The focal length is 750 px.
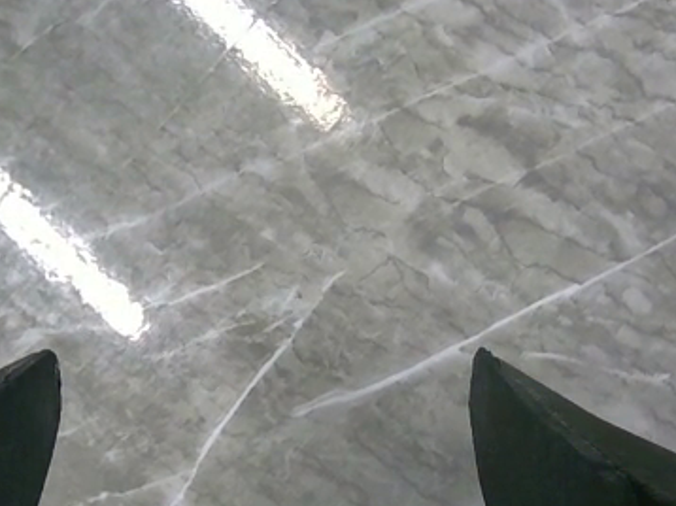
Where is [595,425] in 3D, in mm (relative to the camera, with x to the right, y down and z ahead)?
(36, 24, 106)

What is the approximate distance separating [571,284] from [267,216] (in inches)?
3.94

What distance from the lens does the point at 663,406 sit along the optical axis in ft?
0.795

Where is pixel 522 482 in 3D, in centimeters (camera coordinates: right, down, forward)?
(2.8, 3.6, 11.5)

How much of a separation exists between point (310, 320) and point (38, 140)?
10.8cm

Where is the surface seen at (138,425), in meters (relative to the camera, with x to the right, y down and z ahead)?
(-0.066, 0.057, 0.240)

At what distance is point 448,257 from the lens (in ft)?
0.795

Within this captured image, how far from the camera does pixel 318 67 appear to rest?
0.798 ft

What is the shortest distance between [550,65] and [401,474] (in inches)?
5.52

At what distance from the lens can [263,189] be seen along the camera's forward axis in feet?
0.794

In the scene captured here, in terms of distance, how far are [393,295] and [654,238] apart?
85 millimetres

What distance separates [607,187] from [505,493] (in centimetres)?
14.6

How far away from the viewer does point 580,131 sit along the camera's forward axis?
0.244 meters

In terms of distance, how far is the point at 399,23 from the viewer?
0.800 ft

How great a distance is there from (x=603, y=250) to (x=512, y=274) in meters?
0.030

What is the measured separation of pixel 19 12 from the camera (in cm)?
24.2

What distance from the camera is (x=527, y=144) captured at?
9.59 inches

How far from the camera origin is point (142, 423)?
0.240 metres
